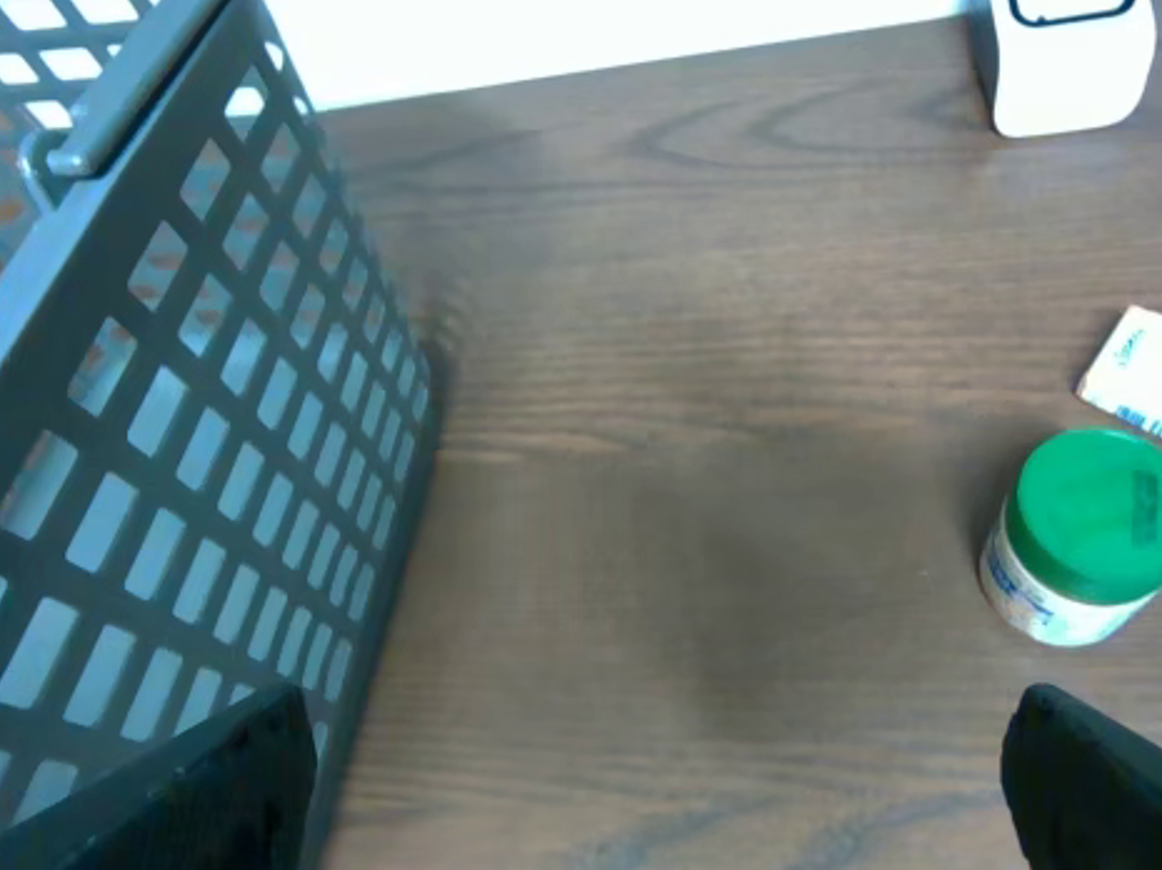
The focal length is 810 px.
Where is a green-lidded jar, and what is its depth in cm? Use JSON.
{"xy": [1093, 538], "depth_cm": 30.3}
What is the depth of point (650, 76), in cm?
61.1
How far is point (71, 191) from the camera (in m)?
0.196
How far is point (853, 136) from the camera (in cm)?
54.4
